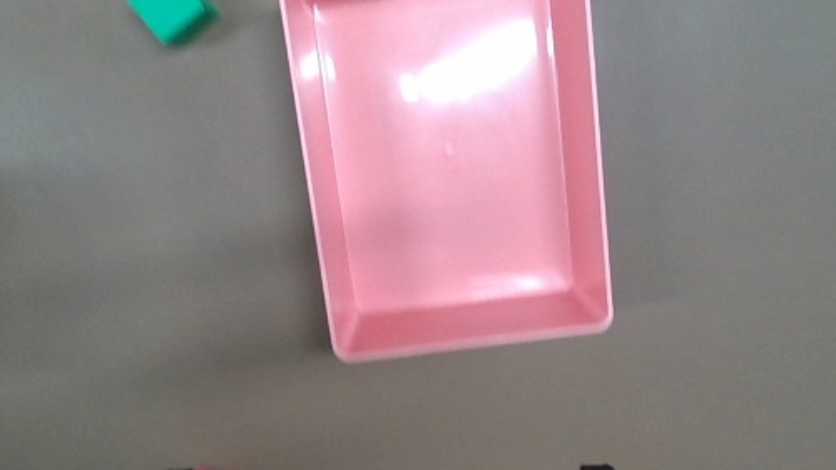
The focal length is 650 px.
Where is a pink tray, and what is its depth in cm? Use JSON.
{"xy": [596, 171], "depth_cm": 53.5}
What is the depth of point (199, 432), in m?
0.67
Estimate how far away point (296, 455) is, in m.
0.68
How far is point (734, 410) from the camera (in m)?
0.68
